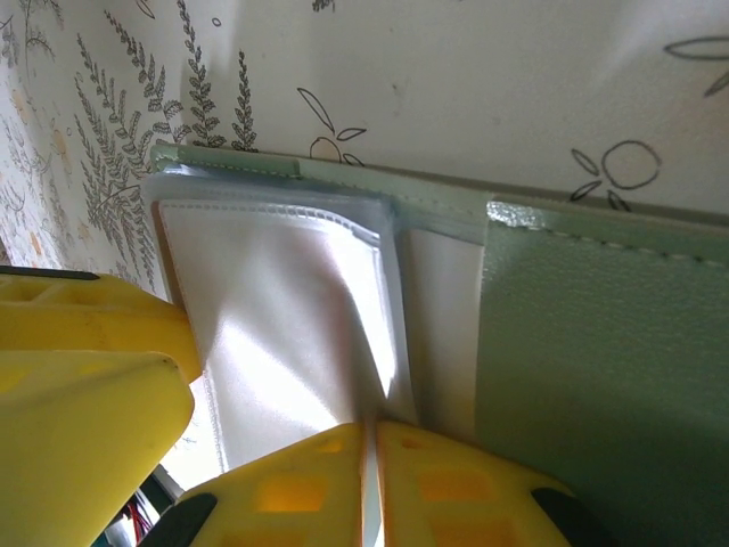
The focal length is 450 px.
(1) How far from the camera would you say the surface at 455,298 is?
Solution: Somewhere near 7.2cm.
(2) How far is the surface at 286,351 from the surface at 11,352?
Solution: 4.9cm
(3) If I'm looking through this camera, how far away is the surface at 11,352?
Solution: About 7.9cm.
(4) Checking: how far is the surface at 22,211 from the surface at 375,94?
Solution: I'd say 36.0cm.
